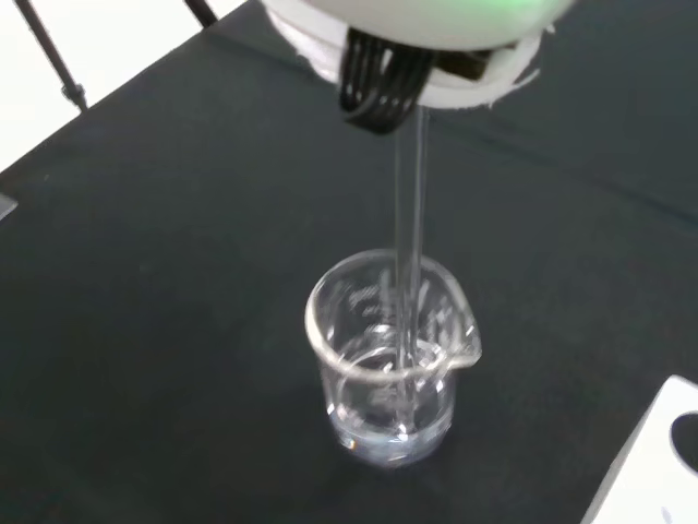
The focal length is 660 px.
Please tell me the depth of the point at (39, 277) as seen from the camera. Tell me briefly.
Looking through the camera, the point at (39, 277) is about 43.0 cm away.

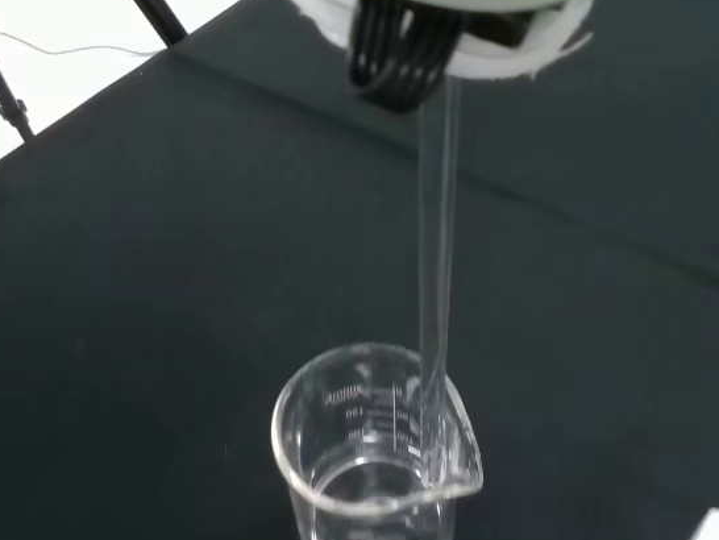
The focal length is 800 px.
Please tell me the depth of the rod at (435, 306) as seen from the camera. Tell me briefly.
Looking through the camera, the rod at (435, 306) is about 42.8 cm away.

